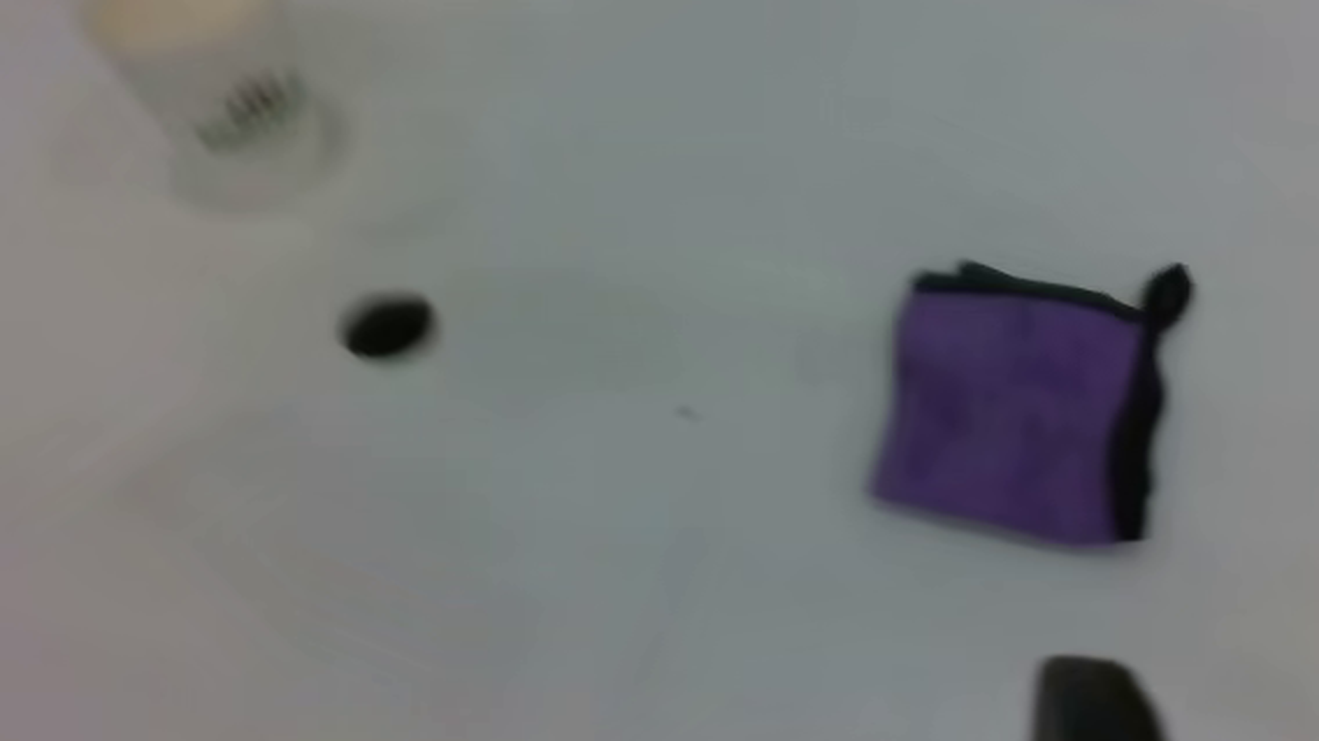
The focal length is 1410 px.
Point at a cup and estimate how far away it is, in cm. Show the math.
Pixel: (189, 19)
Opposite edges: (136, 93), (294, 47)
Size in the image = √((294 − 136)² + (93 − 47)²) = 165 px
Physical size ≈ 7.5 cm
Distance = focal length × physical size ÷ size in the image = 1410 × 7.5 ÷ 165 = 64.1 cm
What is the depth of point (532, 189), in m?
0.69
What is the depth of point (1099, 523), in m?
0.55
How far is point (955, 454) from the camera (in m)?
0.57
